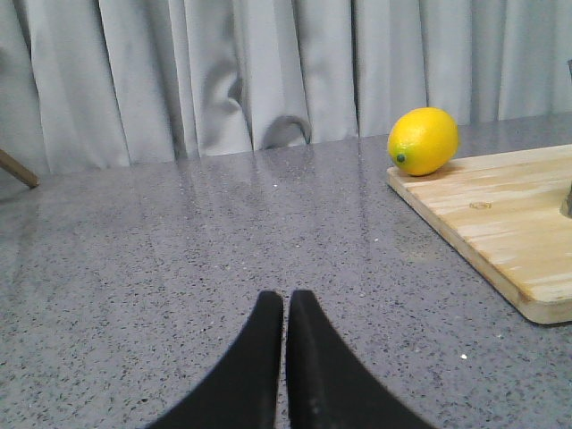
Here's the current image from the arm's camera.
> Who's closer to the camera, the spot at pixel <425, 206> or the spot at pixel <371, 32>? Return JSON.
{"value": "spot at pixel <425, 206>"}
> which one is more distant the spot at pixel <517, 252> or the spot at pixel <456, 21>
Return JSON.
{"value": "spot at pixel <456, 21>"}
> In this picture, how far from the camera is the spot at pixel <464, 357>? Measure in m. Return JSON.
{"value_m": 0.238}
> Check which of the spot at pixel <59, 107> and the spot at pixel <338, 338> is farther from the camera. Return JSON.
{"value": "spot at pixel <59, 107>"}
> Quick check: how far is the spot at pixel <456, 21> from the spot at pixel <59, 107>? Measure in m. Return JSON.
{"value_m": 0.626}
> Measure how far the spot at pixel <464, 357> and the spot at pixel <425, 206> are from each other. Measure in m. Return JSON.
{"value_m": 0.175}
